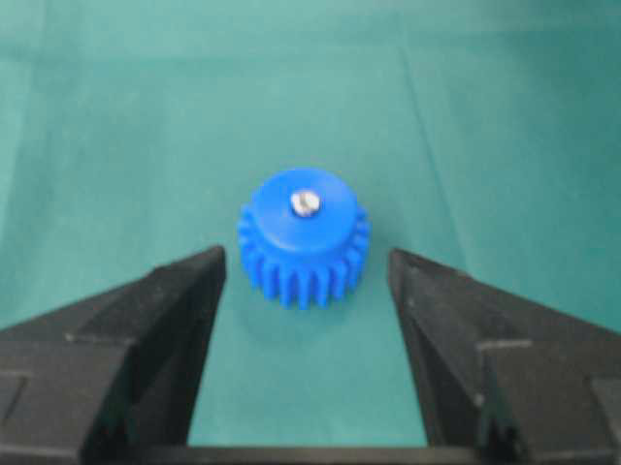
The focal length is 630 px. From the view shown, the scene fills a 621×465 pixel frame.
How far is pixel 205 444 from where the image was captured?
0.915 feet

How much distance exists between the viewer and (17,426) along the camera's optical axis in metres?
0.079

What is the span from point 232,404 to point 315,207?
98mm

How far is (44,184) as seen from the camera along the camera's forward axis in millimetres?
354

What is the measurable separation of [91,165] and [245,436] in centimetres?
18.2

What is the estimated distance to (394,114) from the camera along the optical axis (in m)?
0.389

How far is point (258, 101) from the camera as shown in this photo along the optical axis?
0.393m

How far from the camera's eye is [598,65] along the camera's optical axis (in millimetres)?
417

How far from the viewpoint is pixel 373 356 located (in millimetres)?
303

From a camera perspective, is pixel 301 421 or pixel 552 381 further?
pixel 301 421

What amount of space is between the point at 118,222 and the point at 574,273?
0.800 ft

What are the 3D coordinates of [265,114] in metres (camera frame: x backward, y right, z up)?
(-0.387, -0.025, 0.078)

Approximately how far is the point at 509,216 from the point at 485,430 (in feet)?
0.872

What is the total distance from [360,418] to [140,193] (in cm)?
17.2

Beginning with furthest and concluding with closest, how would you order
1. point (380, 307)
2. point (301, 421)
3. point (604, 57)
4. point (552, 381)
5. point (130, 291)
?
point (604, 57) → point (380, 307) → point (301, 421) → point (130, 291) → point (552, 381)

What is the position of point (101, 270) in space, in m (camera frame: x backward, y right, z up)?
(-0.325, -0.106, -0.015)

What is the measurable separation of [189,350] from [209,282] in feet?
0.061

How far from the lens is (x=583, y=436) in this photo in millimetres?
78

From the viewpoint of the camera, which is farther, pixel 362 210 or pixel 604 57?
pixel 604 57

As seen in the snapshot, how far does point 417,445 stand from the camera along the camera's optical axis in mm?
279

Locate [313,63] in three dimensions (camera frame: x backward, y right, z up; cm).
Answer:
(-41.2, 0.5, 11.7)

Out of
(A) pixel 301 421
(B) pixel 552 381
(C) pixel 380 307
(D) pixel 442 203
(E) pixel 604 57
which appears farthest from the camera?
(E) pixel 604 57

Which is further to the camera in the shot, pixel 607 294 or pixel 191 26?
pixel 191 26
